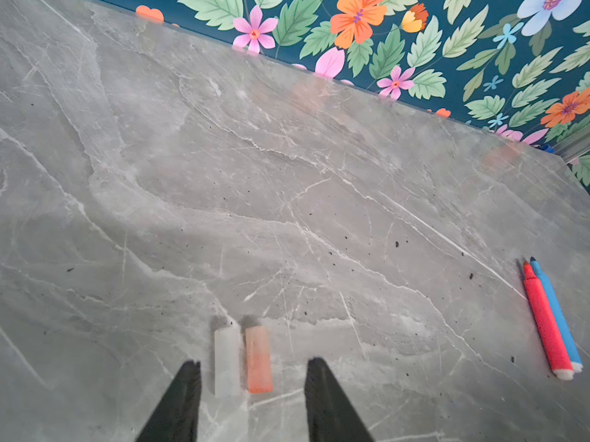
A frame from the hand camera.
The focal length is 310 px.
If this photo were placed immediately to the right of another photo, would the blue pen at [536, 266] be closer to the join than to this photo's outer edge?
no
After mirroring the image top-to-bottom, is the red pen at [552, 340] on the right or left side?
right
